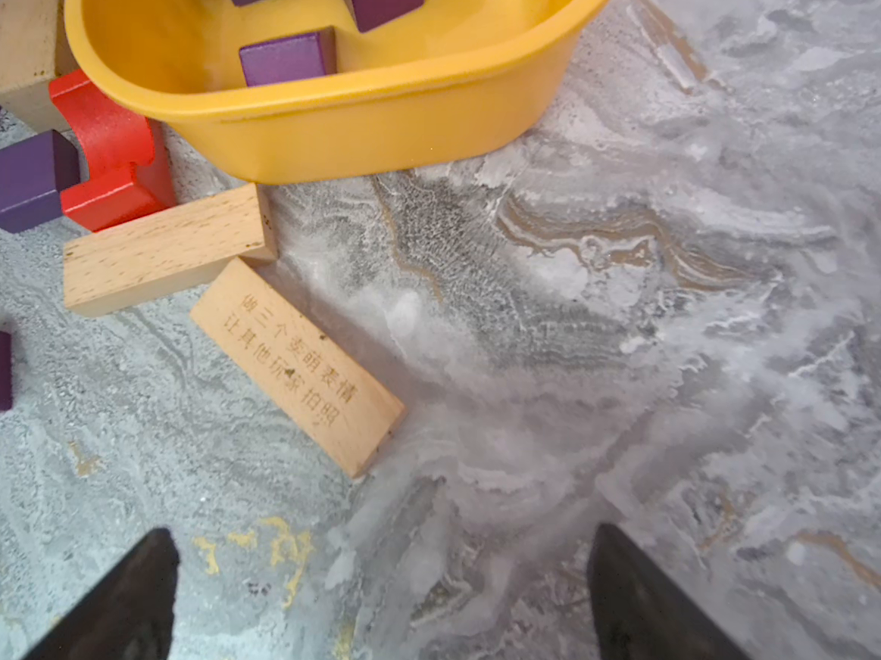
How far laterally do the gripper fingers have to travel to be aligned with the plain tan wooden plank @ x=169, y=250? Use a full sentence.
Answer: The arm's lateral step to align the jaws with the plain tan wooden plank @ x=169, y=250 is 7.3 cm left.
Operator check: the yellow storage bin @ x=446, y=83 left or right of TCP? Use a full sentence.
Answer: Compared with the jaws, the yellow storage bin @ x=446, y=83 is off to the right.
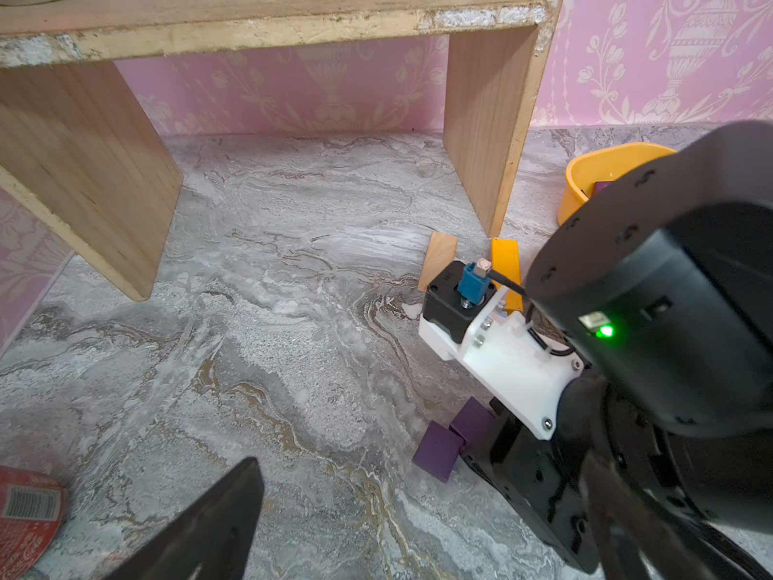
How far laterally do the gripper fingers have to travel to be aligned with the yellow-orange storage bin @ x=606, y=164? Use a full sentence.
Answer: The arm's lateral step to align the jaws with the yellow-orange storage bin is 22.3 cm right.
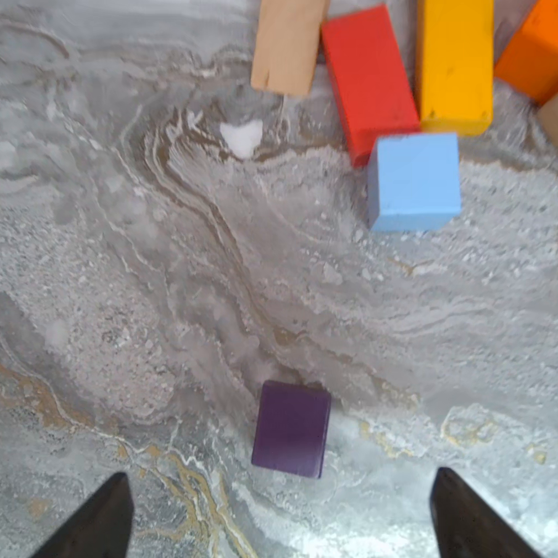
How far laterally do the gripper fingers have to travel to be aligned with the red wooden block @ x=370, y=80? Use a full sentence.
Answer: The arm's lateral step to align the jaws with the red wooden block @ x=370, y=80 is 3.8 cm right.
